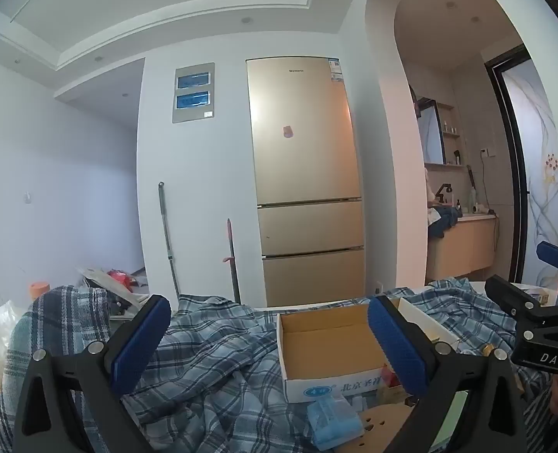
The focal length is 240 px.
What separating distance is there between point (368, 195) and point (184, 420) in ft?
5.515

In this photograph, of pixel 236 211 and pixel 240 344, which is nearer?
pixel 240 344

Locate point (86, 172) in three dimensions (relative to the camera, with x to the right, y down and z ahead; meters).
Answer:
(-2.413, -0.686, 2.206)

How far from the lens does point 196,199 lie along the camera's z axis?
63.20 inches

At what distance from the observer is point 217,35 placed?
1.489 meters

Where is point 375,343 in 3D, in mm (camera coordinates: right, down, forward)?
(157, 187, 326)

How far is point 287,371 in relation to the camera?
281 mm

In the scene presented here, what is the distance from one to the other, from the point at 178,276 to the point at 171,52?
6.204ft

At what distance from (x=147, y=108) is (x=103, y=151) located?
1.688 metres

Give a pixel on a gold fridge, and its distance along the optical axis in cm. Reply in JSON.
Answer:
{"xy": [304, 176], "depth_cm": 112.5}

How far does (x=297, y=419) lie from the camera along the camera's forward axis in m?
0.186

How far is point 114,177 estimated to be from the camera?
9.101 ft

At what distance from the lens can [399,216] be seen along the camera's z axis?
4.095 ft

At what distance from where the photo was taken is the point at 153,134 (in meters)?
1.541

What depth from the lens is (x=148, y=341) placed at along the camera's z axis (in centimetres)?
7.8

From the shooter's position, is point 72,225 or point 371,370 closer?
point 371,370

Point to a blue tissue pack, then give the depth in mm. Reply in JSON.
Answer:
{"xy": [332, 423], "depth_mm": 145}

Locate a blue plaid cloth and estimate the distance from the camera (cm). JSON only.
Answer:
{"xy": [208, 358], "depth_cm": 29.0}

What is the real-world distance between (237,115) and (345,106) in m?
0.820

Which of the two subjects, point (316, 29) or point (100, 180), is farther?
point (100, 180)
